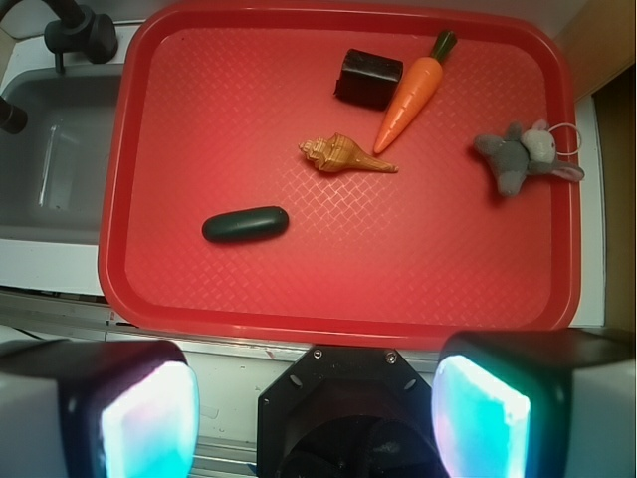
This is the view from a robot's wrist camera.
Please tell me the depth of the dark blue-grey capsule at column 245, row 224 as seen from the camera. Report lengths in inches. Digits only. 11
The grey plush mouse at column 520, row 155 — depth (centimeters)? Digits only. 27
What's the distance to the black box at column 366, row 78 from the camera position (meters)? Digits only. 0.27
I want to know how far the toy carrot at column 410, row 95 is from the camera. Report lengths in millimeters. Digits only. 283
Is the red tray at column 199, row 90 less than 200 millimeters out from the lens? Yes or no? No.
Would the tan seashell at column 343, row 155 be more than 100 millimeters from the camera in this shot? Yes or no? Yes.
